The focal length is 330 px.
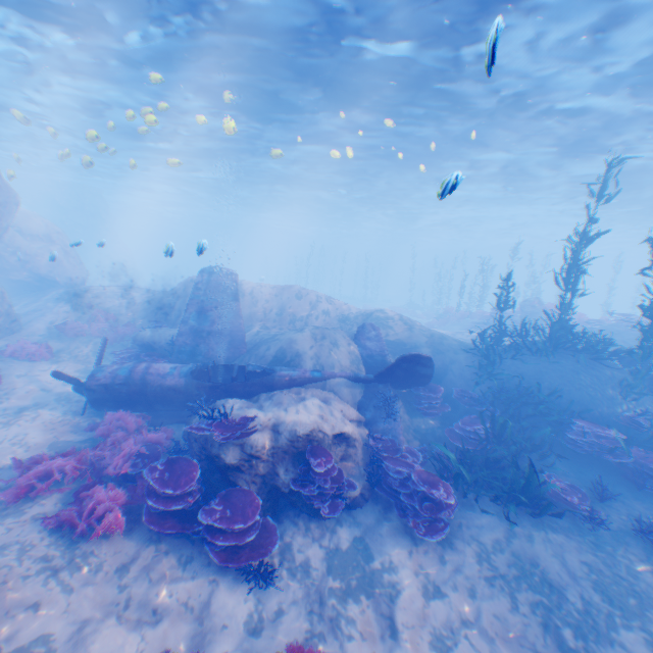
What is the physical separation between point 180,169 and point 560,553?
3799cm

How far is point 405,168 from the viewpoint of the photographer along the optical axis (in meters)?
25.8

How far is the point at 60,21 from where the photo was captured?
12594 millimetres

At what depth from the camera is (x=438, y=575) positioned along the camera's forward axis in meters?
6.64

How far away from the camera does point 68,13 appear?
39.7 ft

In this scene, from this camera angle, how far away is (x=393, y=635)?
561 centimetres

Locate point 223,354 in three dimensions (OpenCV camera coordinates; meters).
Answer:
(-3.80, 1.04, 12.11)

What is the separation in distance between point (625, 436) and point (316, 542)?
9033 mm

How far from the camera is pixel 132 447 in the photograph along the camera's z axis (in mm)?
8016

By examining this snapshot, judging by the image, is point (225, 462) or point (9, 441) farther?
point (9, 441)

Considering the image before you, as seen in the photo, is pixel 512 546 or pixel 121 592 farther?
pixel 512 546

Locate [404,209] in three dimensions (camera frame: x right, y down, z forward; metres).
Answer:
(9.89, -14.80, 41.38)

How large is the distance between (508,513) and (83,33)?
72.7ft

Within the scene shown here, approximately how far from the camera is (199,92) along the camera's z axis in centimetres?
1694

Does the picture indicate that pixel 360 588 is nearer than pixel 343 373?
Yes

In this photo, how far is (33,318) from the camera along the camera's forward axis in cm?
1631

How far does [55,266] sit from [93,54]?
512 inches

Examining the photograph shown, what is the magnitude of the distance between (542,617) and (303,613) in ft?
14.2

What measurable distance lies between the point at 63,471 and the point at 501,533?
992 cm

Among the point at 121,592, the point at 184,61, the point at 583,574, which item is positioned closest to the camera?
the point at 121,592

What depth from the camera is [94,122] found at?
73.5 feet

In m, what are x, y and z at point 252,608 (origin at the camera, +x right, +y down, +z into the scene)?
(-1.30, 4.95, 5.73)

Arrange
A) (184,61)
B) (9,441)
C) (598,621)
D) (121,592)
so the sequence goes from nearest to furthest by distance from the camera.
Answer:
1. (121,592)
2. (598,621)
3. (9,441)
4. (184,61)
